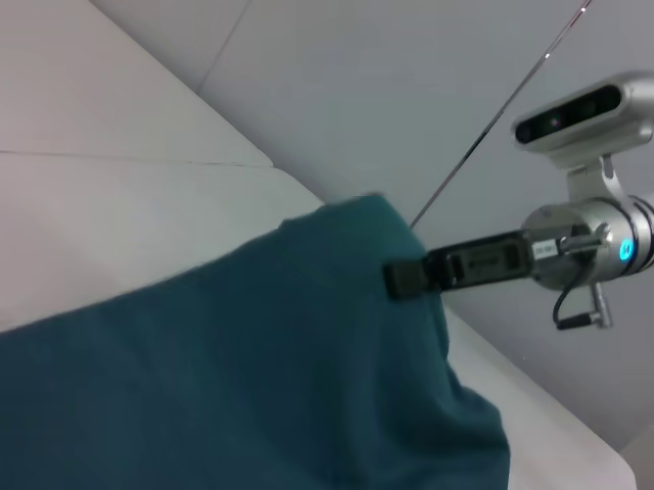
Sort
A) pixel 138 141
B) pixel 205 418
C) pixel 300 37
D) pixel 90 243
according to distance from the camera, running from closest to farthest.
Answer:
pixel 205 418 → pixel 90 243 → pixel 138 141 → pixel 300 37

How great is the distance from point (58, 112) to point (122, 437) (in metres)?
0.389

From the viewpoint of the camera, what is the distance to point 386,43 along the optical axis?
82.7 cm

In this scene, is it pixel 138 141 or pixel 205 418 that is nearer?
pixel 205 418

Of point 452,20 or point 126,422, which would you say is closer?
point 126,422

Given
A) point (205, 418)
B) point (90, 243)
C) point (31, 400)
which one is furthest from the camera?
point (90, 243)

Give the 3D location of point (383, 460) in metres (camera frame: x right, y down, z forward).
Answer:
(0.040, 0.134, 0.394)

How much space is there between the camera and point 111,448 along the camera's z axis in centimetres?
29.3

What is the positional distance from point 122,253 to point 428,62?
0.516 meters

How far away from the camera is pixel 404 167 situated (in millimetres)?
838

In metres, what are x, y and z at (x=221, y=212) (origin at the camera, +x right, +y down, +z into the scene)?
(-0.098, -0.036, 0.619)

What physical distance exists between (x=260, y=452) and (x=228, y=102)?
0.680 metres

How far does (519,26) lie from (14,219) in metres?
0.613

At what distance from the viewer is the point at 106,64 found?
79.4 cm

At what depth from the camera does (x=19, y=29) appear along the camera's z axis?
2.334ft

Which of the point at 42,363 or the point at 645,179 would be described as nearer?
the point at 42,363

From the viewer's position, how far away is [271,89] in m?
0.907

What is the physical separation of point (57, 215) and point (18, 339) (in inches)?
5.82

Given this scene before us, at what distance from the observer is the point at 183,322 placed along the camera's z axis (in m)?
0.405

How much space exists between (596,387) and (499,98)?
1.221 ft

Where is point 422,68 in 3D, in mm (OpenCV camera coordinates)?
(133, -234, 812)

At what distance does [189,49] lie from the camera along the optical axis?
956 mm

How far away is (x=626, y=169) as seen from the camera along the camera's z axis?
73.1 centimetres
